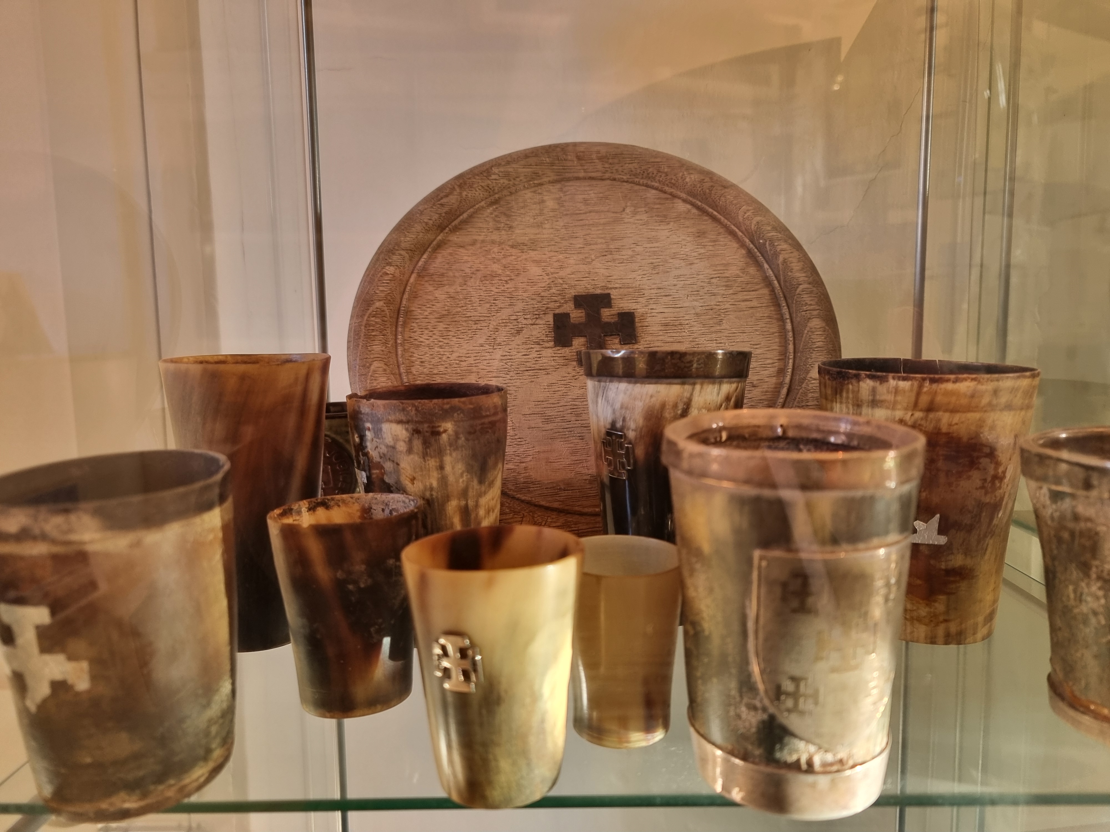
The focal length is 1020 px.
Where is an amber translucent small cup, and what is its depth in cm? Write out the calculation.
Pixel: (347, 598)
Edges: (342, 496), (353, 716)
Apparent size = √((353 - 342)² + (716 - 496)²) = 220 px
Physical size ≈ 7.7 cm
Distance from the camera = focal length · physical size / apparent size = 1020 · 7.7 / 220 = 35.7 cm
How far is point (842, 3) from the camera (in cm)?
54.8
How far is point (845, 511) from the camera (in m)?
0.28
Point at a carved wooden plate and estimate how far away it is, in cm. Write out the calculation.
Pixel: (597, 275)
Edges: (351, 322), (817, 275)
Apparent size = √((817 - 351)² + (322 - 275)²) = 468 px
Physical size ≈ 22.7 cm
Distance from the camera = focal length · physical size / apparent size = 1020 · 22.7 / 468 = 49.5 cm
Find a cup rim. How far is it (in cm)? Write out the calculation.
Pixel: (796, 463)
Edges: (663, 445), (923, 456)
Apparent size = √((923 - 663)² + (456 - 445)²) = 260 px
Physical size ≈ 7.3 cm
Distance from the camera = focal length · physical size / apparent size = 1020 · 7.3 / 260 = 28.6 cm
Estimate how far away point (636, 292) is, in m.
0.49
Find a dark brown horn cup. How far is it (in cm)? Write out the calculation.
Pixel: (257, 453)
Edges: (246, 355), (272, 646)
Apparent size = √((272 - 246)² + (646 - 355)²) = 292 px
Physical size ≈ 11.4 cm
Distance from the camera = focal length · physical size / apparent size = 1020 · 11.4 / 292 = 39.8 cm
